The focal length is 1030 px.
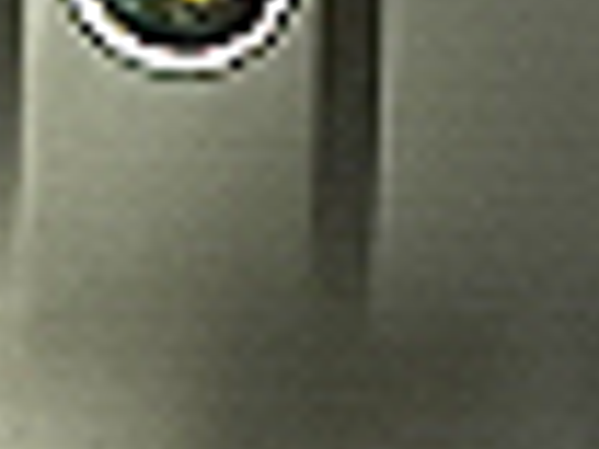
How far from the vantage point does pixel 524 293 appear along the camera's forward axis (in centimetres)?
26.5

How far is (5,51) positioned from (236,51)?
1.95 inches

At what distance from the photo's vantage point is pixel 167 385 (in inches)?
9.54

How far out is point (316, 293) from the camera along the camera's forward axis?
252 mm

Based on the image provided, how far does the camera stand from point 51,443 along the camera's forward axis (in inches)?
9.28

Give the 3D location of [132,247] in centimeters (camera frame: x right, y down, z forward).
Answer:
(-3.8, 0.6, 24.1)

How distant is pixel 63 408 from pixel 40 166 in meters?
0.054

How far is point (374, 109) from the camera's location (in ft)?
0.846

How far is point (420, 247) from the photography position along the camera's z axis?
0.260 metres

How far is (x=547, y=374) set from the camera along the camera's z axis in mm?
264

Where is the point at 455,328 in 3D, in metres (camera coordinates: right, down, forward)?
(0.040, 0.026, 0.260)

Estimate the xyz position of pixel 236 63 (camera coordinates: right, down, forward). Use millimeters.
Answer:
(-14, -36, 245)

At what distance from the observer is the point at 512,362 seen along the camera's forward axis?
26.2 cm

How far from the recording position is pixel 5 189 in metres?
0.237
